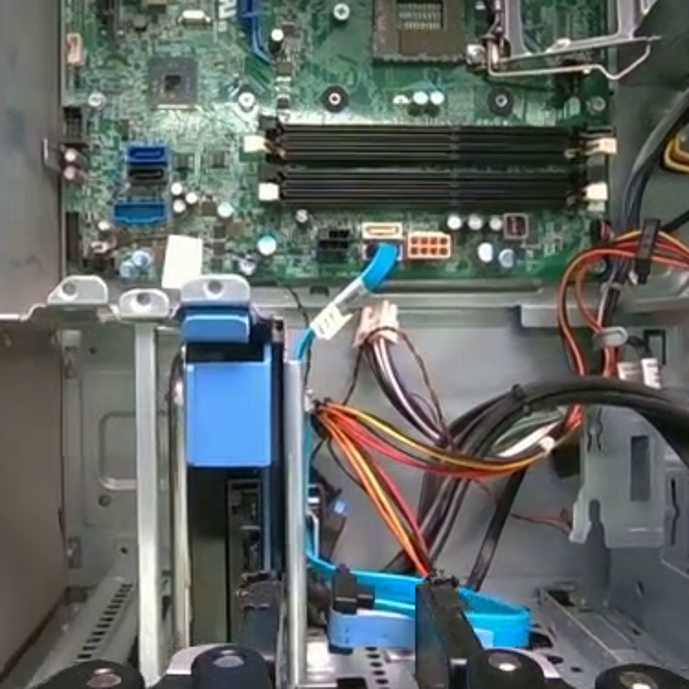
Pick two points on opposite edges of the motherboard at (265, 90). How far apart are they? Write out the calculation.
Real size ≈ 25.0 cm
Endpoints: (63, 90), (609, 90)
Size in the image = 609 - 63 = 546 px
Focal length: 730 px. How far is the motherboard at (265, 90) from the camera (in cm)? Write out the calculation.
Distance = focal length · real size / size in the image = 730 · 25.0 / 546 = 33.4 cm
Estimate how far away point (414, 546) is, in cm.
27.3
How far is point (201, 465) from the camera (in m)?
0.19
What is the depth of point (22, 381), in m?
0.28
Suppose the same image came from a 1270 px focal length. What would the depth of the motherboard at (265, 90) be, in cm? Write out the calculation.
Distance = focal length · real size / size in the image = 1270 · 25.0 / 546 = 58.2 cm
